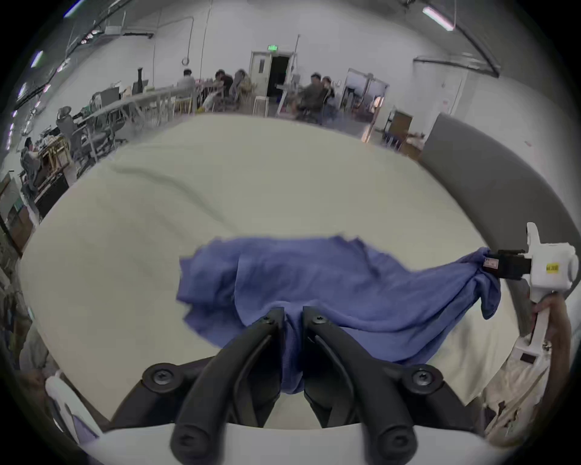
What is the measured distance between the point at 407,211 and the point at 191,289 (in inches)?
23.68

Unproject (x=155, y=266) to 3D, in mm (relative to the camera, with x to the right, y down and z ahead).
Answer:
(-216, 54, 218)

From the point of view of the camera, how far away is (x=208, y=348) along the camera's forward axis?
0.540ft

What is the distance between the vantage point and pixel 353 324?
154mm

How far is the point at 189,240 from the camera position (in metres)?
0.27

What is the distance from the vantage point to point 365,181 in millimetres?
555

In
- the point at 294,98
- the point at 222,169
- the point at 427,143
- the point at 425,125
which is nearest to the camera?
the point at 222,169

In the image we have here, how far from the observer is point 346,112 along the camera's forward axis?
5.69m

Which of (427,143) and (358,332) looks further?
(427,143)

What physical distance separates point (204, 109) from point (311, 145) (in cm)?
446.2

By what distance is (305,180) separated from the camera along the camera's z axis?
470mm

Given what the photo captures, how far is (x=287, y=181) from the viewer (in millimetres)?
445

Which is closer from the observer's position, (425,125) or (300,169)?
(300,169)

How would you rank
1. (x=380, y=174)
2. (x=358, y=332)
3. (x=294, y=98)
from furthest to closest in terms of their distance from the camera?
1. (x=294, y=98)
2. (x=380, y=174)
3. (x=358, y=332)

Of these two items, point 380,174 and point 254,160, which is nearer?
point 254,160

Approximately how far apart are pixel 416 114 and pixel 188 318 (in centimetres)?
876.5

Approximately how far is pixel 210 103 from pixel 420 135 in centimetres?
586.0

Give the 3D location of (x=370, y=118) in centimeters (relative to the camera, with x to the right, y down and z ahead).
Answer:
(332.6, -476.5, 564.8)

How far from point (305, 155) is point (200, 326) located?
0.62 m

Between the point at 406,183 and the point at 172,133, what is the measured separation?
3.901 feet

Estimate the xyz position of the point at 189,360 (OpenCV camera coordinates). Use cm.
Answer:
(-12.3, 15.5, 14.8)

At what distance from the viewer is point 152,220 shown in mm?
276

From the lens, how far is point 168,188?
0.35 metres
